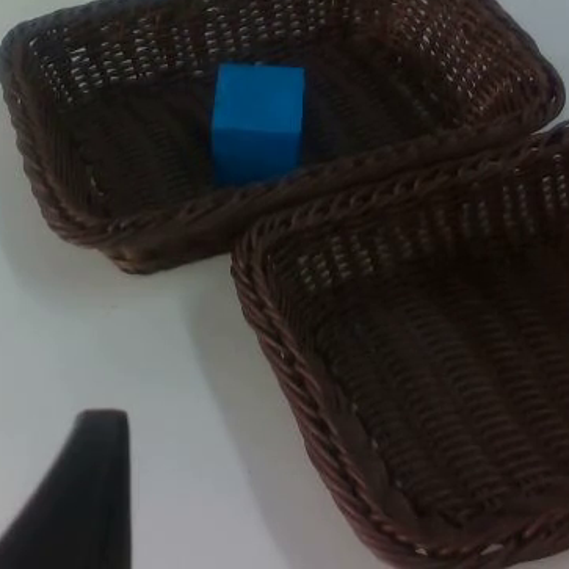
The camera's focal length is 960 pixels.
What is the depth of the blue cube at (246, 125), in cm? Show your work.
Physical size ~ 4.9 cm
Opposite edges: (212, 123), (301, 129)
Apparent size = sqrt((301 - 212)**2 + (129 - 123)**2) = 89 px
Distance = focal length * physical size / apparent size = 960 * 4.9 / 89 = 52.9 cm
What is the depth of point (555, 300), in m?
0.504
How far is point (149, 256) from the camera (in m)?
0.525
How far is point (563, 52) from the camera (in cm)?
64.3
